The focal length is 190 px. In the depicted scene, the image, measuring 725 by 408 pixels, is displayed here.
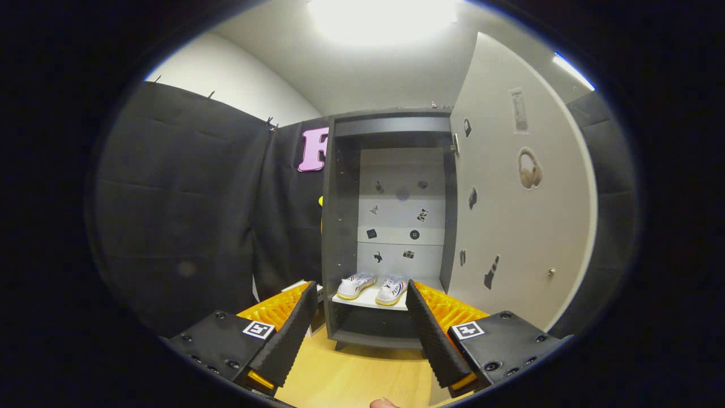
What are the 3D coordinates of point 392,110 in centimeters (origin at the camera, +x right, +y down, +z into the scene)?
(7.2, -34.2, 47.2)

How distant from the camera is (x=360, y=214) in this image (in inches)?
28.97

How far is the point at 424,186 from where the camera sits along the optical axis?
2.278 ft

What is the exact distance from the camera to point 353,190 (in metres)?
0.678

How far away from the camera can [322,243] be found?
456 millimetres

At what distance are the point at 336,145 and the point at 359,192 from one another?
0.272m

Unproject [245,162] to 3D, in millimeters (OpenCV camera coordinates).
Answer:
(-710, -327, 877)

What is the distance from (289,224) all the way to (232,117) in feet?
2.743

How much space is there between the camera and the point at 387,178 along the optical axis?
0.731m

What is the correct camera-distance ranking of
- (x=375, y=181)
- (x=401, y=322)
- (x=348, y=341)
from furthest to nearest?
(x=375, y=181) > (x=401, y=322) > (x=348, y=341)

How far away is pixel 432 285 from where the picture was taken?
581 mm

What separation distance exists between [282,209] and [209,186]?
435mm

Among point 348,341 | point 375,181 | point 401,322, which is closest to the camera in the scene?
point 348,341

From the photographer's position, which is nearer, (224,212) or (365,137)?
(365,137)

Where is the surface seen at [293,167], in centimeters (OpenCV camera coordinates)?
(-40.2, -27.2, 92.0)

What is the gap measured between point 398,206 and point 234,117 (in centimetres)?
111.8

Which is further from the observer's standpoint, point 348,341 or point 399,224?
point 399,224

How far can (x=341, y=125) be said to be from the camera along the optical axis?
0.509 meters

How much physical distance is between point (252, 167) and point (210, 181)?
30.2 centimetres

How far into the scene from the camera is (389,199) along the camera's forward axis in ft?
2.360

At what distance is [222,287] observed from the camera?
65.0cm

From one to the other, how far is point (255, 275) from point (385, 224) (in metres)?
0.820

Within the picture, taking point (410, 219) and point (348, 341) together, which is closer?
point (348, 341)
